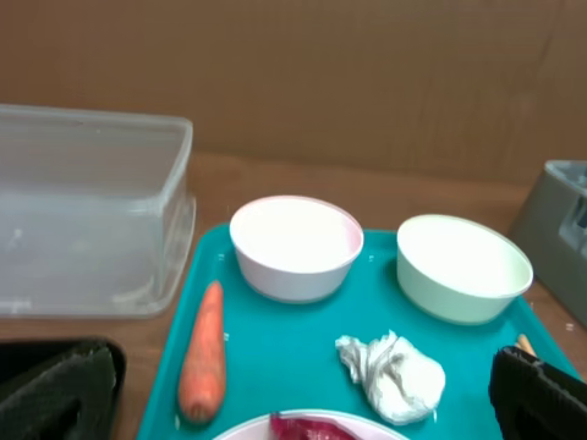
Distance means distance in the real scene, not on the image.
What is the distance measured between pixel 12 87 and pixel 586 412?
2.369 feet

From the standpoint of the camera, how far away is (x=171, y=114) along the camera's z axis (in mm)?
590

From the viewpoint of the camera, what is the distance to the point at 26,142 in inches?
15.57

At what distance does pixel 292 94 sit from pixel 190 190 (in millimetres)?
202

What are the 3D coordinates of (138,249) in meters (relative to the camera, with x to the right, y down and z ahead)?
(-0.109, 0.021, 0.284)

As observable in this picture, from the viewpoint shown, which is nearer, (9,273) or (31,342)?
(31,342)

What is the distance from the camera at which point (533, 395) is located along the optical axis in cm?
7.7

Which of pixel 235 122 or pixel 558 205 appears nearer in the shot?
pixel 558 205

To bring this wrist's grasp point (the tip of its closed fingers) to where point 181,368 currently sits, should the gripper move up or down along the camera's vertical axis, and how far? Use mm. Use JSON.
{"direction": "down", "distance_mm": 67}

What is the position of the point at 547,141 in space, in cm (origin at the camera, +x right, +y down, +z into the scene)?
(38.7, -12.0, 59.3)

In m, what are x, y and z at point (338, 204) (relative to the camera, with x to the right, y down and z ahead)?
(0.058, -0.020, 0.512)

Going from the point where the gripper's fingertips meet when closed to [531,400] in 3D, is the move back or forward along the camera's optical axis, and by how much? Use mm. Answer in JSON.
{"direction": "back", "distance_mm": 17}

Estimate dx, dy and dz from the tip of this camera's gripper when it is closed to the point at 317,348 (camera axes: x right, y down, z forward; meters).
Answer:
(0.017, 0.064, 0.208)

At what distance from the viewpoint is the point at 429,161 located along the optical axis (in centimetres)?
61.5

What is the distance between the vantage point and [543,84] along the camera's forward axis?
0.55m

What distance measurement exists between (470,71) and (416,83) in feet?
0.24

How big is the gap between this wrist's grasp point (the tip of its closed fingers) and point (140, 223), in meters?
0.20

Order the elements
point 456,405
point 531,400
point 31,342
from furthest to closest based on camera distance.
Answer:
1. point 456,405
2. point 31,342
3. point 531,400

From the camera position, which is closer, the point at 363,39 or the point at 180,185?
the point at 180,185

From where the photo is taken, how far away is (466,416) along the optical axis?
26.6 cm

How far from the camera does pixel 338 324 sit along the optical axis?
0.33 metres

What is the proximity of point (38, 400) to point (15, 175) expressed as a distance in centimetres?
43.1

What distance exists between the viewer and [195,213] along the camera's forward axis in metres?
0.44

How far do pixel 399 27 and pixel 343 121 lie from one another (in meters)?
0.14

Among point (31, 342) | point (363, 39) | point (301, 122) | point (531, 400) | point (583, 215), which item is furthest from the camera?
point (301, 122)

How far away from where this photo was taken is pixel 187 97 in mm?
576

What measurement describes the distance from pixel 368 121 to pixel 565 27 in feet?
0.92
